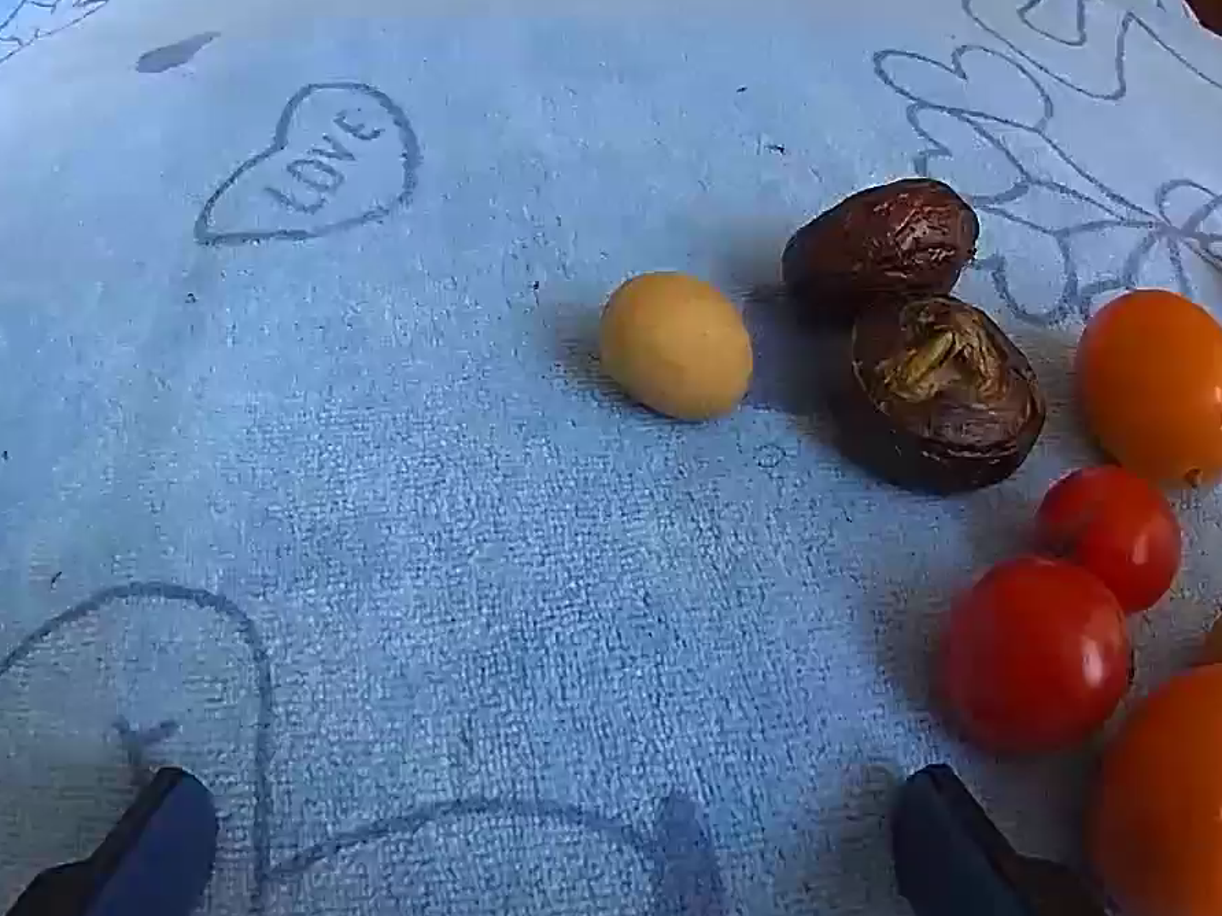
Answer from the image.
Operator: Packing a shelf left to right in the order shown in the photo, does the small tan fruit located at [674, 335] go in before or after the orange located at [1160, 384]?
Robot: before
Operator: Seen by the camera, which item is not farther right, the orange located at [1160, 384] or the small tan fruit located at [674, 335]?
Robot: the small tan fruit
